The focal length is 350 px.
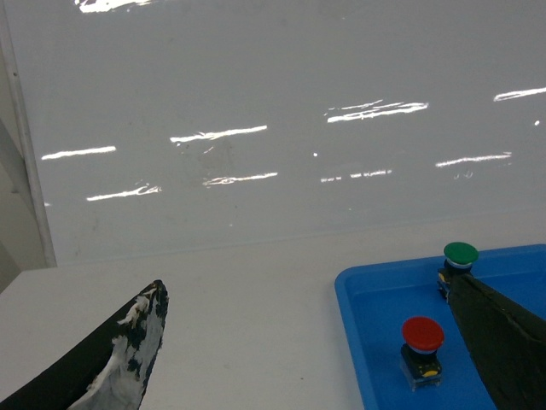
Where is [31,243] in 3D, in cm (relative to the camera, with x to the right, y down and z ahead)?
(-51.6, 6.1, 70.2)

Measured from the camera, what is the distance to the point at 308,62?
58.6cm

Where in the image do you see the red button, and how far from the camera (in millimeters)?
[422,348], 317 millimeters

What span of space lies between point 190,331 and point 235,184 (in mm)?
270

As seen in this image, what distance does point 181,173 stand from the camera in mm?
626

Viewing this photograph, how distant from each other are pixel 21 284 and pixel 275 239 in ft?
1.508

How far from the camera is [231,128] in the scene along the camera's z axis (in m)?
0.611

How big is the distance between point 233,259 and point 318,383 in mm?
273

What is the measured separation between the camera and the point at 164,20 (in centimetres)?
57.9

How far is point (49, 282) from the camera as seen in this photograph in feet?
1.971

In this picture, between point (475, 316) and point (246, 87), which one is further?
point (246, 87)

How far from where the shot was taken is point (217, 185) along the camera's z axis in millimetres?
627

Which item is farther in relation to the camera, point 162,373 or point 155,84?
point 155,84

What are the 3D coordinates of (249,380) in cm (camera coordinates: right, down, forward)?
(-3.8, 19.3, 39.5)

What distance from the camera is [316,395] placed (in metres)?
0.368

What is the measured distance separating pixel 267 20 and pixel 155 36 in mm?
193

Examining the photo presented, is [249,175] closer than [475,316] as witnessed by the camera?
No

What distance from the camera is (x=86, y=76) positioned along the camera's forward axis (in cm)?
59.8
